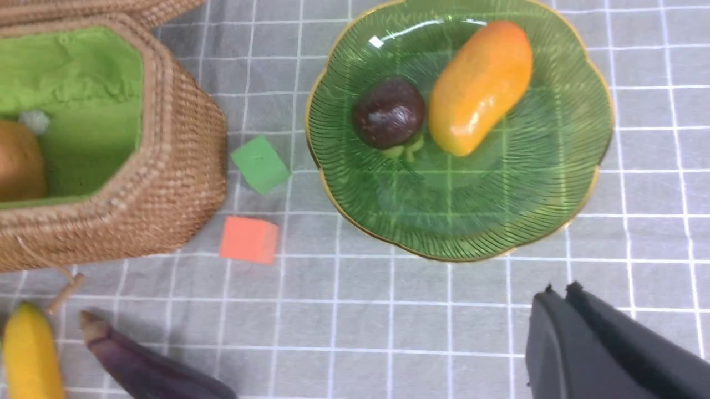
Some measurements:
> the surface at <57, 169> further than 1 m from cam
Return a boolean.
False
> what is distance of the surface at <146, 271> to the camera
~0.456 m
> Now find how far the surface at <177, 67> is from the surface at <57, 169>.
~0.190 m
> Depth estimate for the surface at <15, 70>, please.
~0.426 m
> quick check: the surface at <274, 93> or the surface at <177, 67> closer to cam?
The surface at <177, 67>
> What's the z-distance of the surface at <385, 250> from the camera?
~0.435 m
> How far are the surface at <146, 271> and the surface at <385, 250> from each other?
~0.217 m
